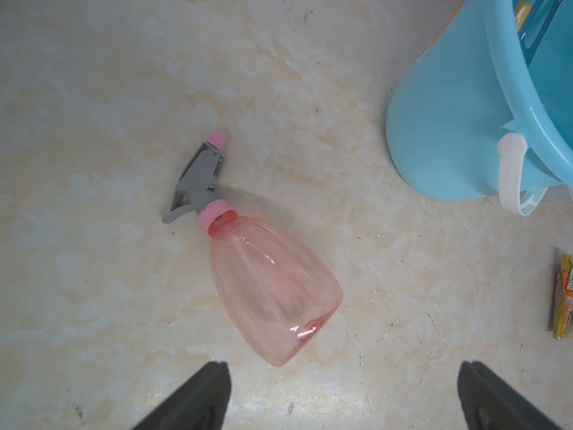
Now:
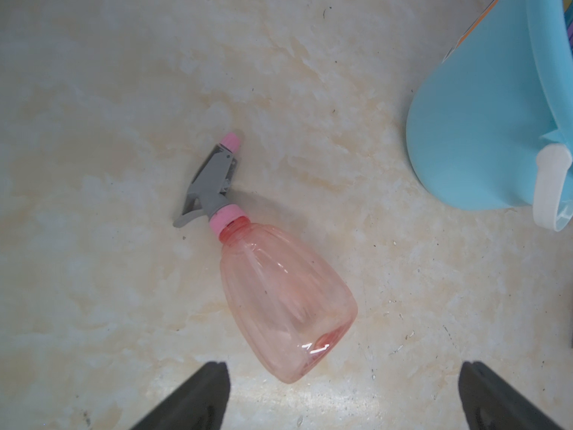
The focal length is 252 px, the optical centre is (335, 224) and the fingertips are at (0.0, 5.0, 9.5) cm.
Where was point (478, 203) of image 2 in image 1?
[454, 193]
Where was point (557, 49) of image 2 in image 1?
[509, 46]
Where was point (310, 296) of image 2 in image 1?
[298, 287]
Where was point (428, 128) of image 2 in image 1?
[405, 124]
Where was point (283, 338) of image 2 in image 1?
[273, 327]
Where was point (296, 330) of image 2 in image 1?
[286, 319]
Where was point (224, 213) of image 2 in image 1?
[212, 208]
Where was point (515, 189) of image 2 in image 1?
[483, 178]
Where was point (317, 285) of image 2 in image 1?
[305, 276]
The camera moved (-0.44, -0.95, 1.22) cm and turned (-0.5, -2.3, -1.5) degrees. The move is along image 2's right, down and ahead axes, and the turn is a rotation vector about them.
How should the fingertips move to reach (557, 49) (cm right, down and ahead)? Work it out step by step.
Same point in image 1: (509, 46)
Lens distortion: small
With the camera's turn undone = (509, 46) rotated by (0.5, 2.3, 1.5) degrees = (530, 42)
Disparity in x = 530 - 557 = -27 px
Pixels from centre = 530 - 335 = 195 px
Depth = (focal length · move right - pixels from centre · move ahead) / disparity = (252 · (-0.44) - 195 · 1.22) / (-27) = (-110.88 - 237.9) / (-27) = -348.78 / (-27) = 12.9 cm
Right of the camera ≈ 11.4 cm
Down from the camera ≈ -8.5 cm
From the fingertips = (right, down, depth) - fingertips = (11.4, -8.5, 12.9) - (0.0, 5.0, 9.5) = (11.4, -13.5, 3.4) cm
Between the fingers? no
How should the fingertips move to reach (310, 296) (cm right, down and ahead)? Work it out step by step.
Same point in image 1: (298, 287)
Lens distortion: small, but non-square pixels can throw off triangulation
Depth ≈ 18.5 cm
Right of the camera ≈ -1.9 cm
Down from the camera ≈ 5.0 cm
From the fingertips = (right, down, depth) - fingertips = (-1.9, 5.0, 18.5) - (0.0, 5.0, 9.5) = (-1.9, 0.0, 9.0) cm
Between the fingers? no
